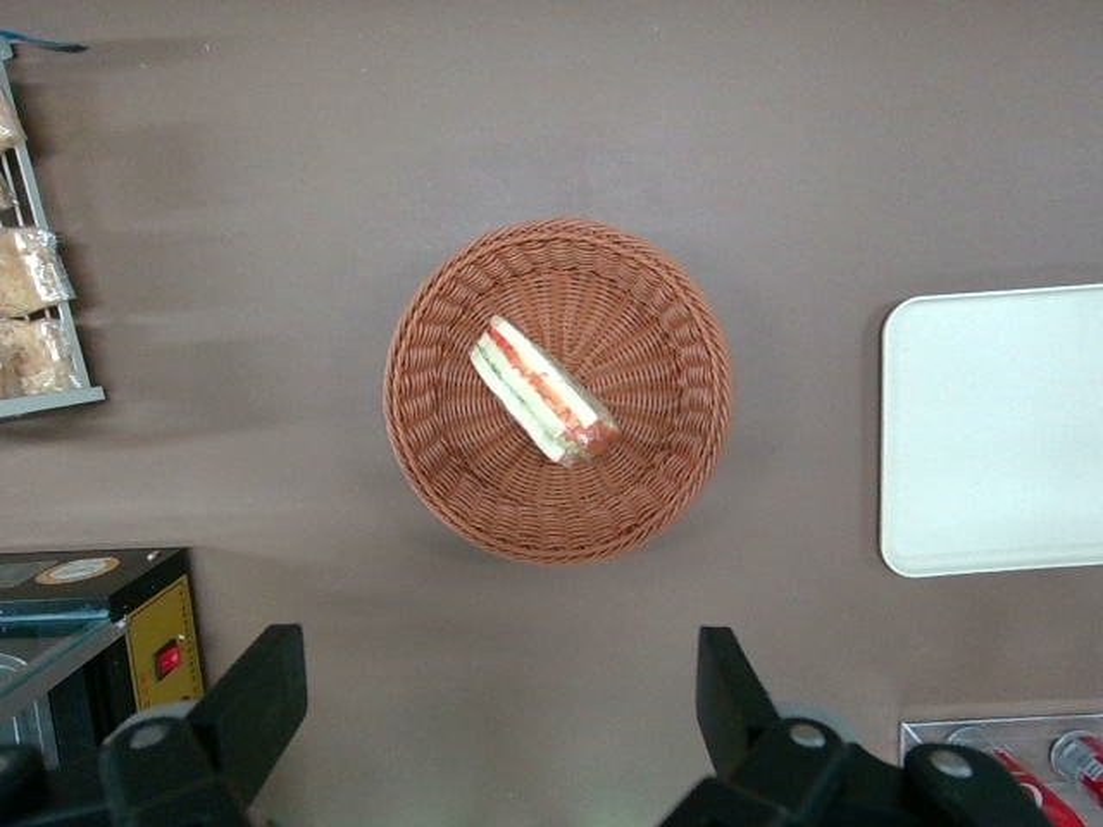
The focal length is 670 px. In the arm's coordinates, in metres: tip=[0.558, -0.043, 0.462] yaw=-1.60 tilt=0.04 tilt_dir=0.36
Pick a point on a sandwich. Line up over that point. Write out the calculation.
Sandwich: pixel (543, 393)
Spot straight below the gripper: (543, 434)
Error right in the image ≈ 0.000 m
Error up in the image ≈ 0.029 m
Image right, in the arm's axes = (cos(yaw), sin(yaw)) = (cos(-1.60), sin(-1.60)) = (-0.029, -1.000)
Image up, in the arm's axes = (-sin(yaw), cos(yaw)) = (1.000, -0.029)
Move = error right × image right + error up × image up = 0.000 × (-0.029, -1.000) + 0.029 × (1.000, -0.029) = (0.029, -0.001) m
New position = tip + move = (0.558, -0.043) + (0.029, -0.001) = (0.587, -0.044) m
Distance to move = √(0.029² + (-0.001)²) = 0.029 m
Lined up already (within 0.02 m)? 0.029 ≥ 0.02, so no
